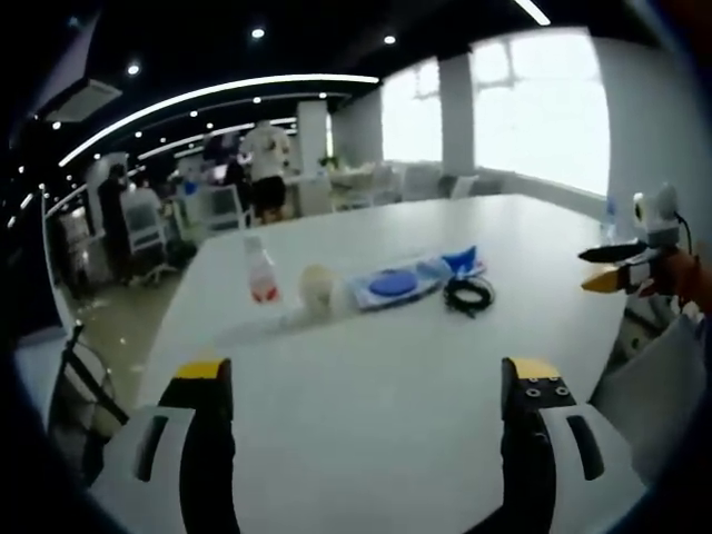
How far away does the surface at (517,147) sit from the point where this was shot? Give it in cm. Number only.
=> 195.9
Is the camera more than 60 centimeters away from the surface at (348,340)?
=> no
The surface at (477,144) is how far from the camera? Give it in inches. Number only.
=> 96.2
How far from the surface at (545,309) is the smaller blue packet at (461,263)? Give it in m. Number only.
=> 0.244
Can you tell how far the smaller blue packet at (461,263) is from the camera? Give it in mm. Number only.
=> 559
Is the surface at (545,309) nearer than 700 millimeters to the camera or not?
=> yes
